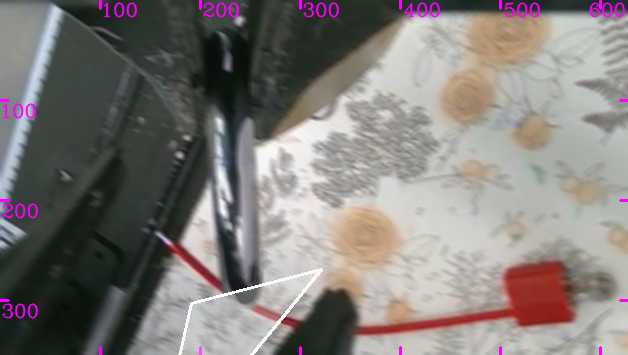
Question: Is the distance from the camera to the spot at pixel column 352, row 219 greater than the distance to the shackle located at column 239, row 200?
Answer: Yes.

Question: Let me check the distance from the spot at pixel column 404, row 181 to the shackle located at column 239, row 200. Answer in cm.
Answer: 31.6

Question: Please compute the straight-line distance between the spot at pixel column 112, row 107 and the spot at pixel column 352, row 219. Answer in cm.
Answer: 18.0

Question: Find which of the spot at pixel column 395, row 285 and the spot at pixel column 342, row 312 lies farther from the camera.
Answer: spot at pixel column 395, row 285

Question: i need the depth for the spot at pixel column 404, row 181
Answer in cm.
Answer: 42.5

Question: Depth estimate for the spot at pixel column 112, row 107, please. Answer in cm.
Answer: 46.5

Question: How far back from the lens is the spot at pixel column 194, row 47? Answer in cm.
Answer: 9.5

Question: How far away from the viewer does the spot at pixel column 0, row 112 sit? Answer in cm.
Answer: 49.5

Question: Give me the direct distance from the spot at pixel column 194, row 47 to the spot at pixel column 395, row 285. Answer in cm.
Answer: 36.7

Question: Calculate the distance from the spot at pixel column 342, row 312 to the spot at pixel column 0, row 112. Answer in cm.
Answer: 42.4

